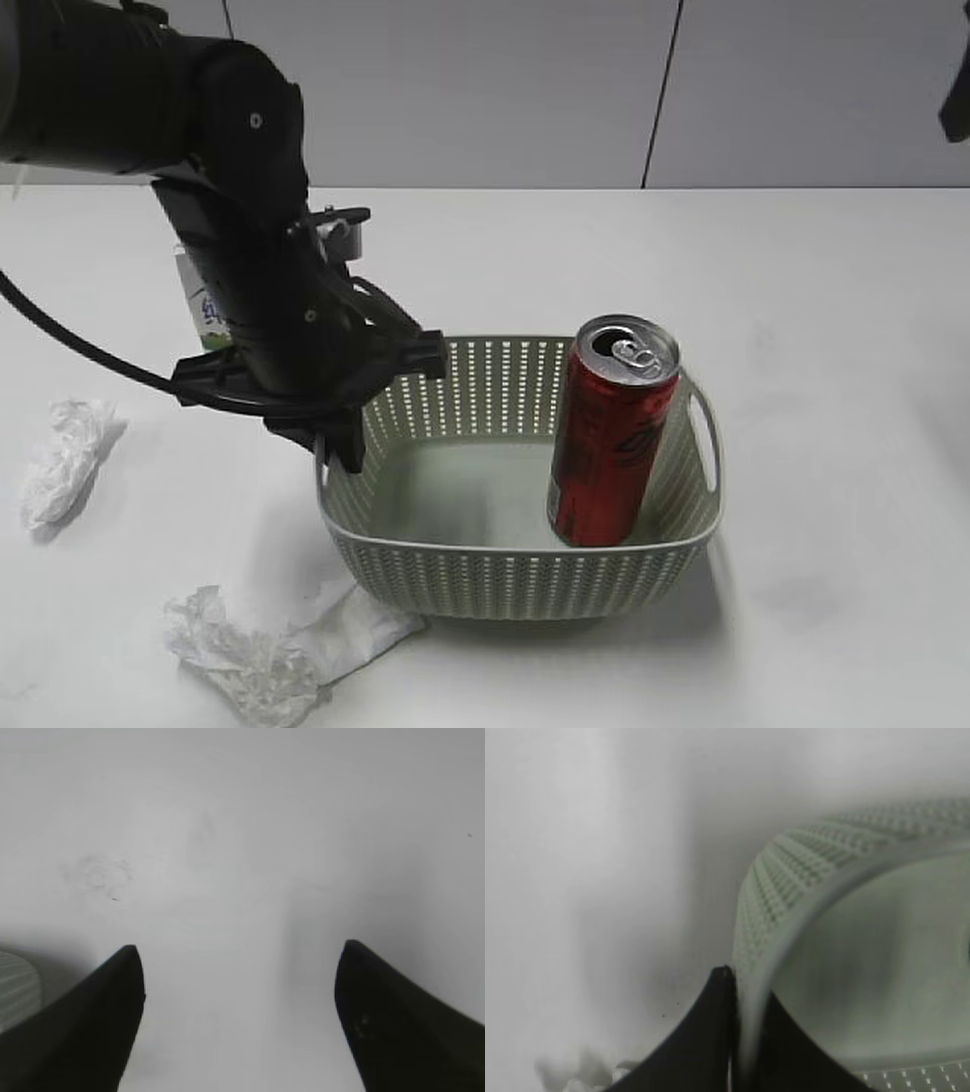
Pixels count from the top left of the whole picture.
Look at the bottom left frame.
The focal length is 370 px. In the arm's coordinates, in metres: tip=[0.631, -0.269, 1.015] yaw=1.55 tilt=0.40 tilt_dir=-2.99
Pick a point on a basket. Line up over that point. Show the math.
Basket: pixel (15, 986)
Going straight down, the gripper lands at: (253, 914)
Offset right in the picture ≈ -0.211 m
Offset up in the picture ≈ -0.062 m
Picture right, in the arm's axes = (cos(yaw), sin(yaw)) = (cos(1.55), sin(1.55)) = (0.021, 1.000)
Picture up, in the arm's axes = (-sin(yaw), cos(yaw)) = (-1.000, 0.021)
Move = offset right · picture right + offset up · picture up = -0.211 · (0.021, 1.000) + (-0.062) · (-1.000, 0.021) = (0.058, -0.212) m
New position = tip + move = (0.631, -0.269) + (0.058, -0.212) = (0.689, -0.481) m
Length of the move = √(0.058² + (-0.212)²) = 0.220 m
Lined up already (within 0.02 m)? 0.220 ≥ 0.02, so no
